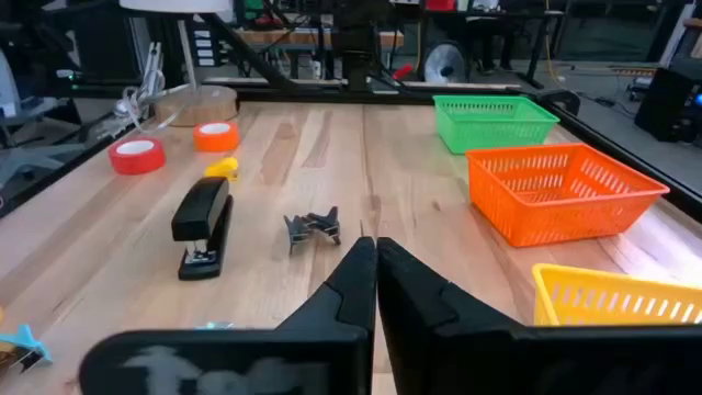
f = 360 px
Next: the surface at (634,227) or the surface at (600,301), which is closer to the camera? surface at (600,301)
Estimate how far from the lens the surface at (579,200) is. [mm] 304
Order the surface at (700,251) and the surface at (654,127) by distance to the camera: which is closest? surface at (700,251)
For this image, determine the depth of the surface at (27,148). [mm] 2215
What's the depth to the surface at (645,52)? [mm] 4111
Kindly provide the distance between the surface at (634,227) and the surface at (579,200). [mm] 121
